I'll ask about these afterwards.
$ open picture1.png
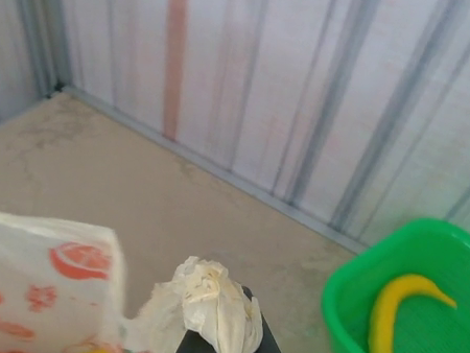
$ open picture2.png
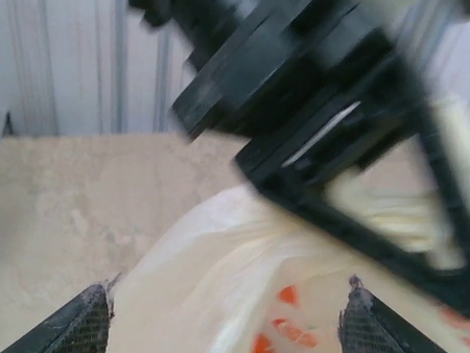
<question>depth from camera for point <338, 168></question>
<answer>about 139 mm</answer>
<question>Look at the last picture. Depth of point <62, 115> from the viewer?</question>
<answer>about 682 mm</answer>
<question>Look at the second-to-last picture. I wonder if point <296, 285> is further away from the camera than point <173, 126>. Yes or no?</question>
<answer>no</answer>
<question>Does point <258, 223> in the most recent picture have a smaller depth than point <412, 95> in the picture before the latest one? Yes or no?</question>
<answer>yes</answer>
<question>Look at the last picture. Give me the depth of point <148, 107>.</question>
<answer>about 723 mm</answer>
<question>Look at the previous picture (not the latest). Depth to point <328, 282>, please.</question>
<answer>about 487 mm</answer>
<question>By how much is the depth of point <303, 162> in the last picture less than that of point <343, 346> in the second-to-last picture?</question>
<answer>308 mm</answer>
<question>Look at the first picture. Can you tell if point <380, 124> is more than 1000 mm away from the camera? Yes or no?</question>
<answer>no</answer>
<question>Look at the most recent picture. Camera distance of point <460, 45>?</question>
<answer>about 720 mm</answer>
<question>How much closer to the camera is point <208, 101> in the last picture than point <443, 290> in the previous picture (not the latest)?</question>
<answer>473 mm</answer>
